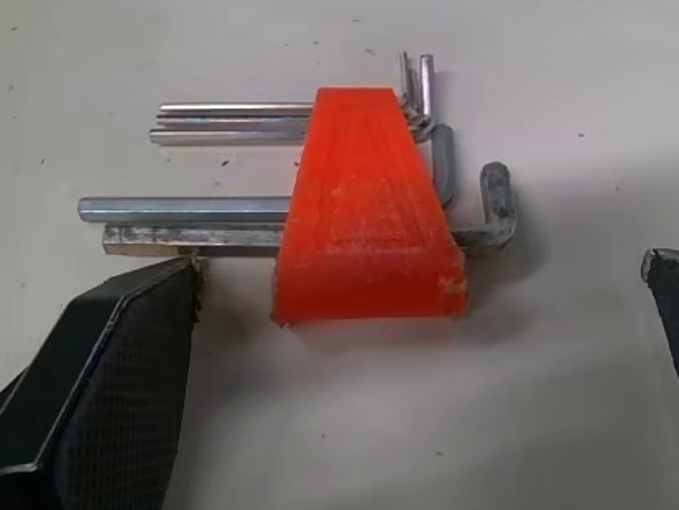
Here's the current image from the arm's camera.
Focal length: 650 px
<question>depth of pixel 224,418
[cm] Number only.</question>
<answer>9.2</answer>
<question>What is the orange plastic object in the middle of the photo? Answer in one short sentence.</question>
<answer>It is a holder for a set of hex keys.</answer>
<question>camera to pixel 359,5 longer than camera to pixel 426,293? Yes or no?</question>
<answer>yes</answer>
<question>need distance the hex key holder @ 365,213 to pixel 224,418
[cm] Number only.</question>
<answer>3.6</answer>
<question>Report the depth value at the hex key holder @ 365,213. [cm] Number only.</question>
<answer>9.7</answer>
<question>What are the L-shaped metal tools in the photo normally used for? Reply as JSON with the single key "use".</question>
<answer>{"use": "turning screws and bolts that have hexagonal sockets"}</answer>
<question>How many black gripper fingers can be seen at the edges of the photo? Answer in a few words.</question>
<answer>Two gripper fingers.</answer>
